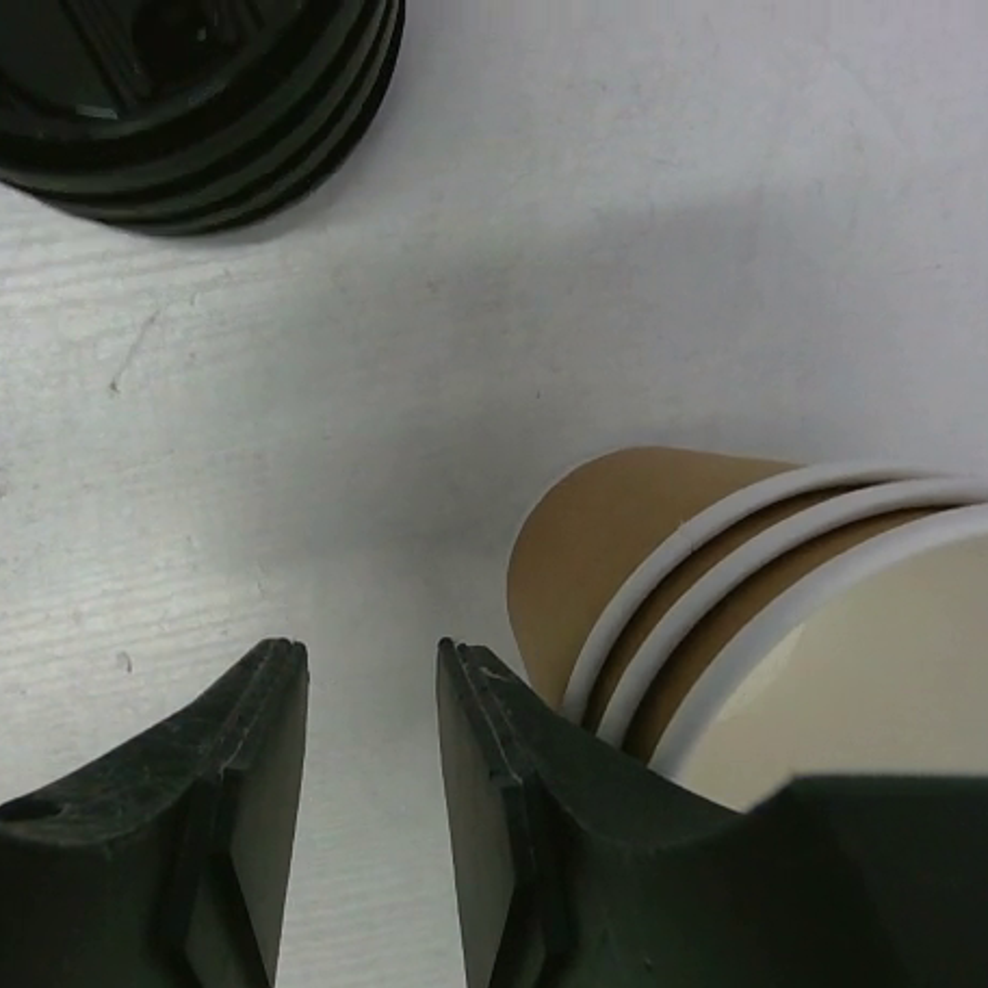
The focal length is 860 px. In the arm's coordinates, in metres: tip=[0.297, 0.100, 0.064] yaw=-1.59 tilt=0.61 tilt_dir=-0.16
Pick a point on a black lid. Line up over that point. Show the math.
Black lid: pixel (174, 118)
Spot straight below the gripper: (337, 528)
Error right in the picture ≈ -0.027 m
Error up in the picture ≈ 0.082 m
Picture right, in the arm's axes = (cos(yaw), sin(yaw)) = (cos(-1.59), sin(-1.59)) = (-0.019, -1.000)
Picture up, in the arm's axes = (-sin(yaw), cos(yaw)) = (1.000, -0.019)
Move = error right × picture right + error up × picture up = -0.027 × (-0.019, -1.000) + 0.082 × (1.000, -0.019) = (0.083, 0.025) m
Target = tip + move = (0.297, 0.100) + (0.083, 0.025) = (0.380, 0.125) m
Length of the move = √(0.083² + 0.025²) = 0.087 m
Lined up before the move (within 0.02 m)? 0.087 ≥ 0.02, so no
